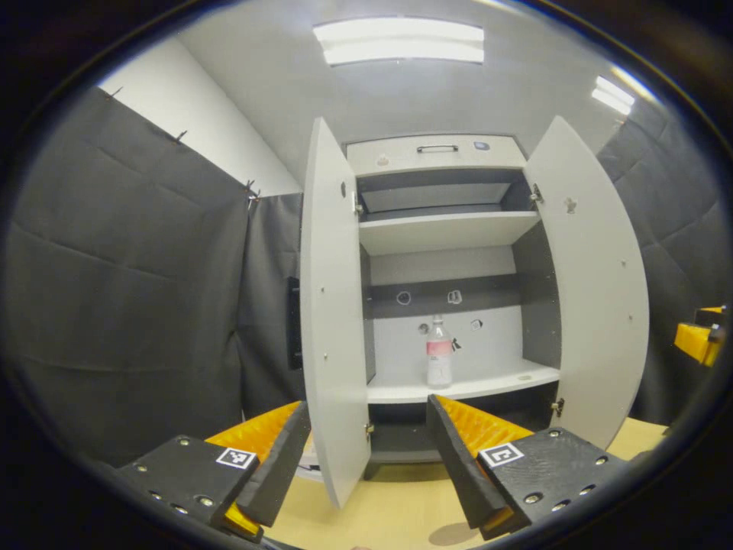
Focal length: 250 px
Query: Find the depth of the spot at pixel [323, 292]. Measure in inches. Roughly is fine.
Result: 14
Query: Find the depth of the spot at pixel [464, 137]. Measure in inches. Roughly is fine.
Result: 23
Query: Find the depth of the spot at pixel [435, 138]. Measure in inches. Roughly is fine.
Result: 24
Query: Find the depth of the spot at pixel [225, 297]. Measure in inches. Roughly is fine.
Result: 39
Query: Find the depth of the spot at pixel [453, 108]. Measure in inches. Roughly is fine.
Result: 62
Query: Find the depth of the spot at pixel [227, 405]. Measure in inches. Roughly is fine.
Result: 32
